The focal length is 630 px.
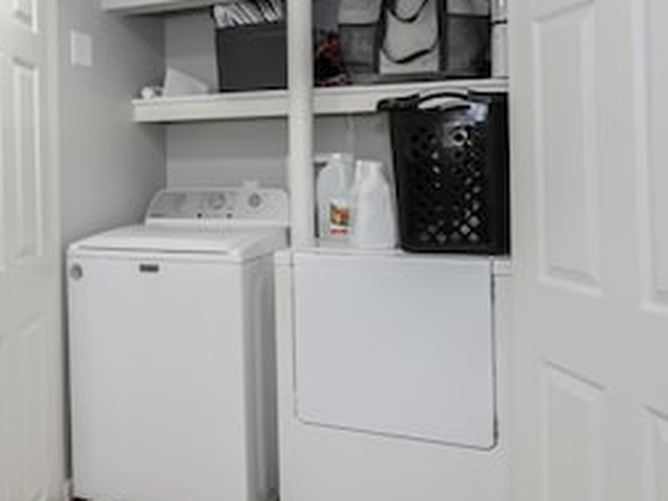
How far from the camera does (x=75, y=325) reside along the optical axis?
225cm

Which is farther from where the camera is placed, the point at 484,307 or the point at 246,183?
the point at 246,183

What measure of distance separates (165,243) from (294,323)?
0.52 metres

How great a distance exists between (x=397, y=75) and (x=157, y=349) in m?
1.29

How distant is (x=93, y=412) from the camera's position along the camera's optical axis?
2.30 metres

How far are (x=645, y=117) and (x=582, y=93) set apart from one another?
6.8 inches

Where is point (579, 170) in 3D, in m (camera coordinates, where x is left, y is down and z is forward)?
(-0.51, -0.19, 1.45)

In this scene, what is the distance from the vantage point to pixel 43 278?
205 centimetres

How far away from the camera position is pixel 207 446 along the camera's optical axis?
2204mm

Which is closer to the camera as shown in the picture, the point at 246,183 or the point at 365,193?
the point at 365,193

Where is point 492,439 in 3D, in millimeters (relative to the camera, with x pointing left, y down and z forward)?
(-417, 513, 1969)

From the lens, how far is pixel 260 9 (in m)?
2.37

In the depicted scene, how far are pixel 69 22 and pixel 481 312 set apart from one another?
1735 millimetres

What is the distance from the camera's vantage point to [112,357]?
224 centimetres

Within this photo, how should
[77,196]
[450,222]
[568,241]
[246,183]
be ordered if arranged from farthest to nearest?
[246,183] > [77,196] > [450,222] > [568,241]

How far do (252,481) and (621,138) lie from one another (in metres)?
1.61

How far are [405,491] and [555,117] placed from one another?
3.95 feet

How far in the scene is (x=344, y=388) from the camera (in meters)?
2.07

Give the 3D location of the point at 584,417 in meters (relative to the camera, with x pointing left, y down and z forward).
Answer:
(-0.52, 0.35, 1.54)

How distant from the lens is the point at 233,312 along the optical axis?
2.11 meters

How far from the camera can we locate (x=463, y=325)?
194 cm

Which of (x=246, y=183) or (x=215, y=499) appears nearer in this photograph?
(x=215, y=499)

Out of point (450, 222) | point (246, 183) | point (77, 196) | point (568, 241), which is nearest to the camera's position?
point (568, 241)
